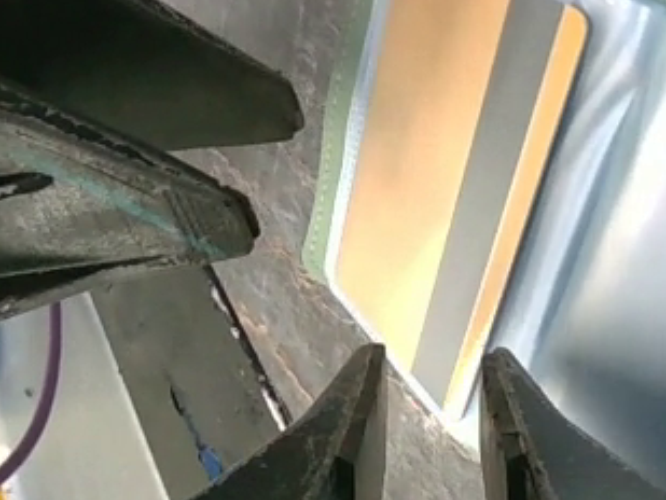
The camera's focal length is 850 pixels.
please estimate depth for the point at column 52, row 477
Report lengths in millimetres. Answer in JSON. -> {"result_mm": 586}
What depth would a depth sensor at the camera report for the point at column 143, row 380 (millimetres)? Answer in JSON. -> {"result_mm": 379}
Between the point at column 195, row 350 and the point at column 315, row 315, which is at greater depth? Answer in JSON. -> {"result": "point at column 195, row 350"}
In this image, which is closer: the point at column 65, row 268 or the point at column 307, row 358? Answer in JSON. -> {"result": "point at column 65, row 268"}
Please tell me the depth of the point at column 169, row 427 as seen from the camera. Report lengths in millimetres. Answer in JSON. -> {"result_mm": 355}
